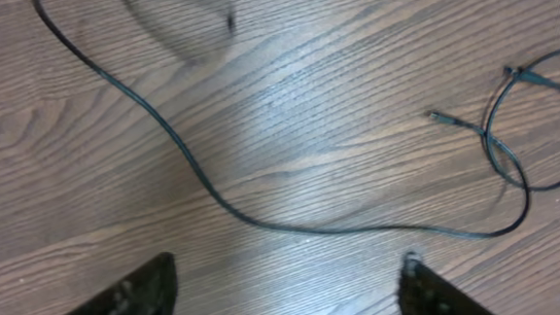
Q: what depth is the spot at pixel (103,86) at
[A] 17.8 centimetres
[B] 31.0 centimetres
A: [B]
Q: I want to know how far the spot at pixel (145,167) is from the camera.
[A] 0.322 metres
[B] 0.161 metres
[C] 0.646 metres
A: [A]
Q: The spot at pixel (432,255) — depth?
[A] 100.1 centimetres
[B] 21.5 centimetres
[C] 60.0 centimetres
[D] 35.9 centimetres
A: [D]
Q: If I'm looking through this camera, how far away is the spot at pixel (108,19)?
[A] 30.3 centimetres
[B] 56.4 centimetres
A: [A]
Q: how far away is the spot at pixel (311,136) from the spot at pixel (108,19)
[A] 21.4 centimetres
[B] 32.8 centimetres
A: [A]
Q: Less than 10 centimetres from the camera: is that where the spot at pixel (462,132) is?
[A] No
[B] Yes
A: [A]
